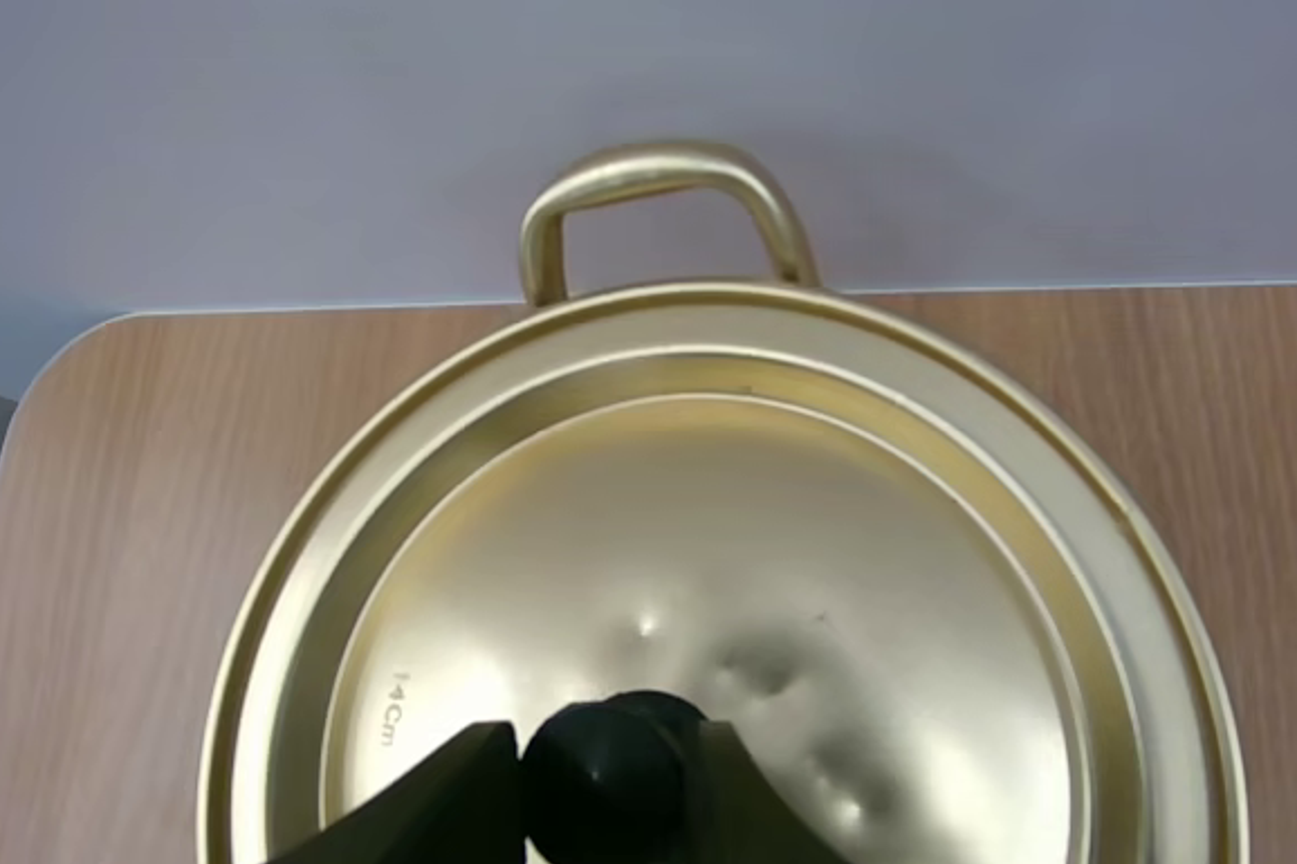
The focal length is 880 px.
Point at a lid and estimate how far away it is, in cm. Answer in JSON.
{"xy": [761, 503], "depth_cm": 15.1}
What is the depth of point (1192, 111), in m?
0.156
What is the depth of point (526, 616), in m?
0.157
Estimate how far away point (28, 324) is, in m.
0.307
